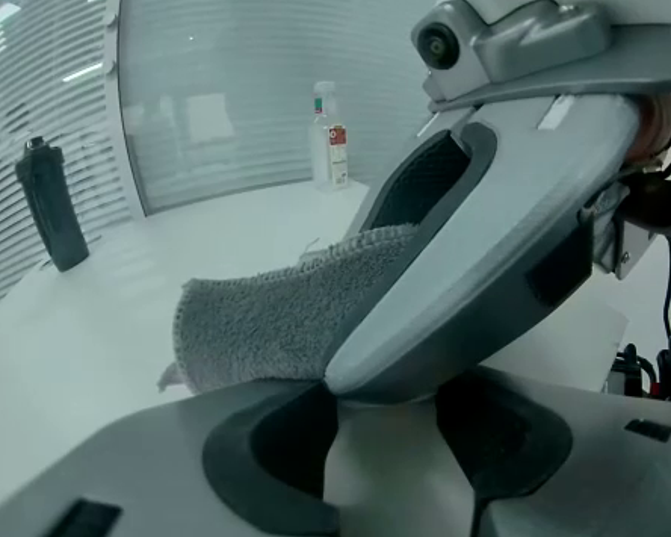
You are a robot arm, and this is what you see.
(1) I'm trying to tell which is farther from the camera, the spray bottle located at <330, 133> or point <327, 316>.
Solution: The spray bottle located at <330, 133>.
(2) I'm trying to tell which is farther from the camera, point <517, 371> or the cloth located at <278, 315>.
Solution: Point <517, 371>.
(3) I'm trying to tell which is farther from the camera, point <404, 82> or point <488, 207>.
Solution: Point <404, 82>.
